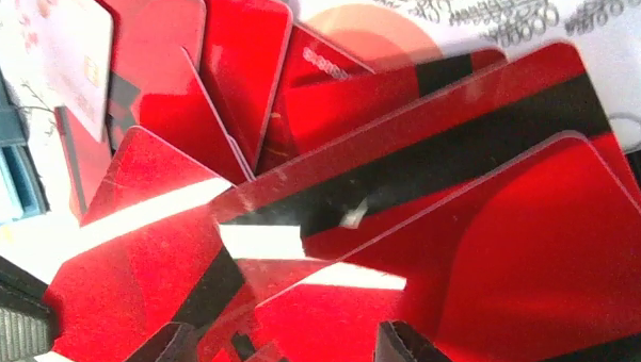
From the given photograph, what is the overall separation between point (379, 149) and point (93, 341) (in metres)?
0.105

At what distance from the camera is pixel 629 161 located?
81mm

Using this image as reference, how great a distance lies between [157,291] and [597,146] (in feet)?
0.364

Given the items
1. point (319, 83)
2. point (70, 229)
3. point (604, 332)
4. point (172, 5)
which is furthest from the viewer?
point (70, 229)

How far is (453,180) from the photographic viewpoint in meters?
0.093

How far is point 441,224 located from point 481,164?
0.049 ft

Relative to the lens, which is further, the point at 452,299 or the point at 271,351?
the point at 271,351

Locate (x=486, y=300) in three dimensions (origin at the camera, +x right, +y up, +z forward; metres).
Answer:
(0.033, -0.024, 0.096)

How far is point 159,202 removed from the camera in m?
0.123

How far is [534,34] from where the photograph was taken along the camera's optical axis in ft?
0.277

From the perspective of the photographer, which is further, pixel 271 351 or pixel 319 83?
pixel 271 351

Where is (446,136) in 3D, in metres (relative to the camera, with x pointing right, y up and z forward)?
(0.024, 0.009, 0.092)

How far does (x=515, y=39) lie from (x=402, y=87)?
2.3 centimetres

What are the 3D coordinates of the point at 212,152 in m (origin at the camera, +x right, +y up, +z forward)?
(-0.032, 0.008, 0.135)

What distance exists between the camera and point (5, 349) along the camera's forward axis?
0.420 feet

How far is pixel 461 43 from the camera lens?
9.2cm

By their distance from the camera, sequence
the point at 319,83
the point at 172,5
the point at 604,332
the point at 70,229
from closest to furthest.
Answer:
the point at 604,332
the point at 319,83
the point at 172,5
the point at 70,229

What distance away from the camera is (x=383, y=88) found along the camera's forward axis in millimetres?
101

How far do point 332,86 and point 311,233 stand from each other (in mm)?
35

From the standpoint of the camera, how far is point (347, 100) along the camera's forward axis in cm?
10.6

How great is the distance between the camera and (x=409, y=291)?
0.103 m

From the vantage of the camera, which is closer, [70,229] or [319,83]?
[319,83]

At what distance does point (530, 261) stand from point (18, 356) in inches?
5.60
